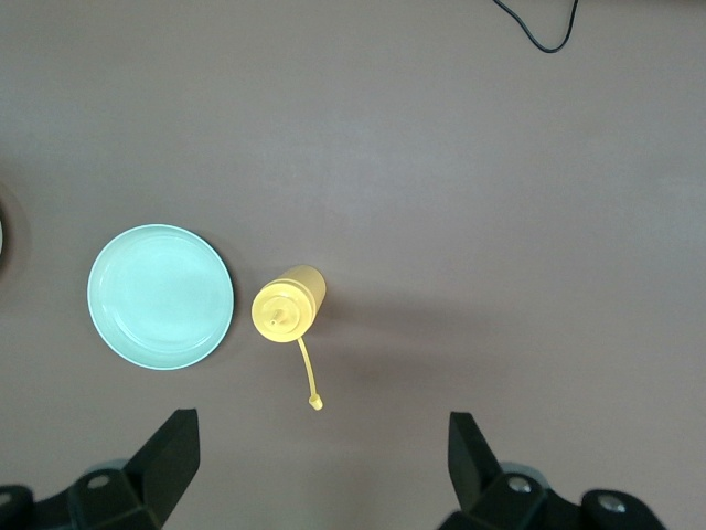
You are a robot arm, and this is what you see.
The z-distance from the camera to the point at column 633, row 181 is 57.3 centimeters.
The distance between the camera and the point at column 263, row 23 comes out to 55.9 centimeters.
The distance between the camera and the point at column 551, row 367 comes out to 59.8 centimeters.
